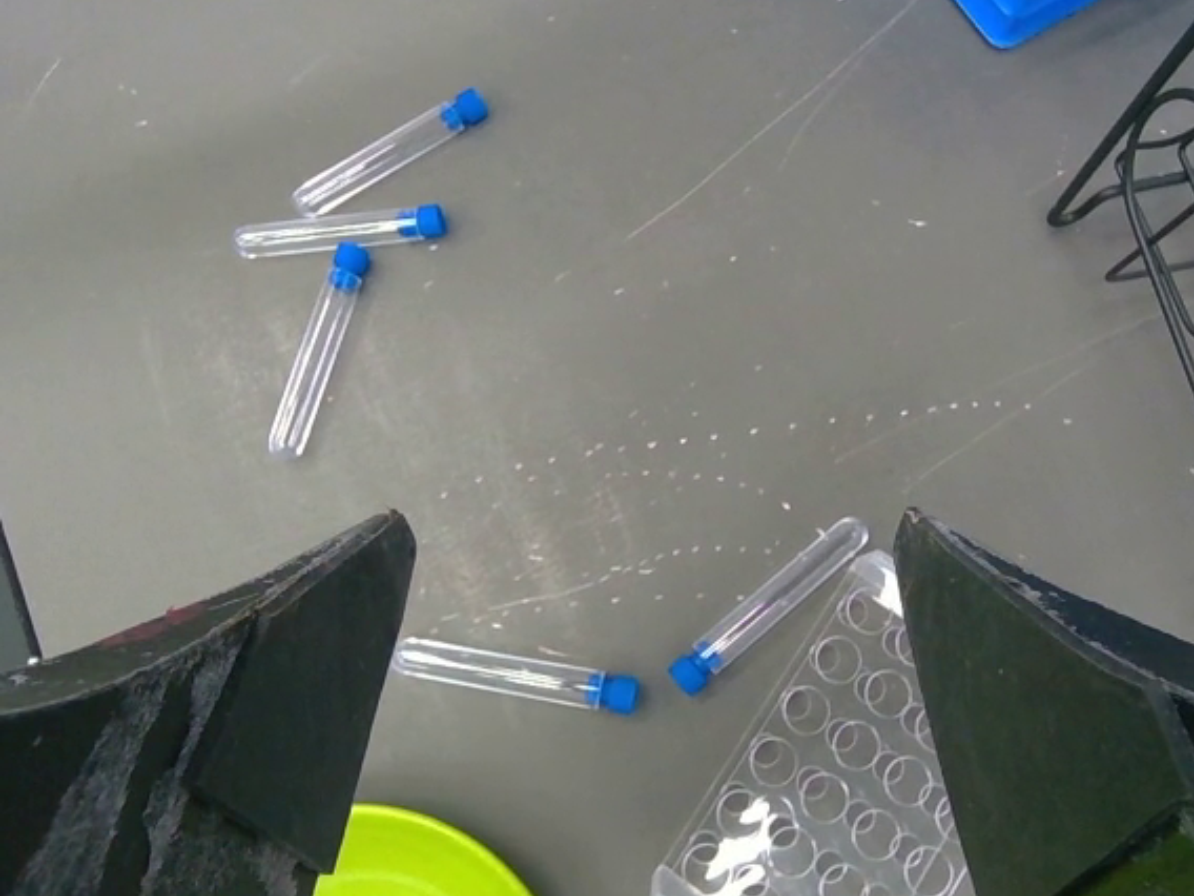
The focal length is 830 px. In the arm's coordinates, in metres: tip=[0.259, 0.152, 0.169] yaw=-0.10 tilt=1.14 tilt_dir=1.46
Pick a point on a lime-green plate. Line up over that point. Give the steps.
Lime-green plate: pixel (408, 873)
Where the gripper would land: (649, 600)
Offset right in the picture ~ -0.079 m
Offset up in the picture ~ -0.091 m
Picture right, in the arm's axes = (cos(yaw), sin(yaw)) = (cos(-0.10), sin(-0.10)) = (0.995, -0.100)
Picture up, in the arm's axes = (-sin(yaw), cos(yaw)) = (0.100, 0.995)
Move = offset right * picture right + offset up * picture up = -0.079 * (0.995, -0.100) + (-0.091) * (0.100, 0.995) = (-0.088, -0.083) m
Target = tip + move = (0.259, 0.152) + (-0.088, -0.083) = (0.171, 0.069) m
Distance to move = sqrt((-0.088)**2 + (-0.083)**2) = 0.121 m
Lined up before the move (within 0.02 m)? 0.121 >= 0.02, so no
